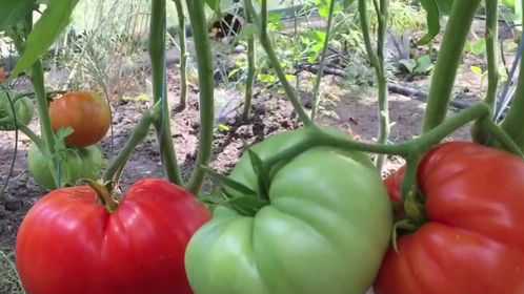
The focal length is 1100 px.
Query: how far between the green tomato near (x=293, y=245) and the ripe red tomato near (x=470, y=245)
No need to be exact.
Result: 8 centimetres
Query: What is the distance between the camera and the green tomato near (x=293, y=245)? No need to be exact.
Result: 49 centimetres
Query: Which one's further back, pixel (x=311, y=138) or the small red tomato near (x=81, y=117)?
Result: the small red tomato near (x=81, y=117)
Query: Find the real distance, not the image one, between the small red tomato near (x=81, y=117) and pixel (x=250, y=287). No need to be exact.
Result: 66 centimetres
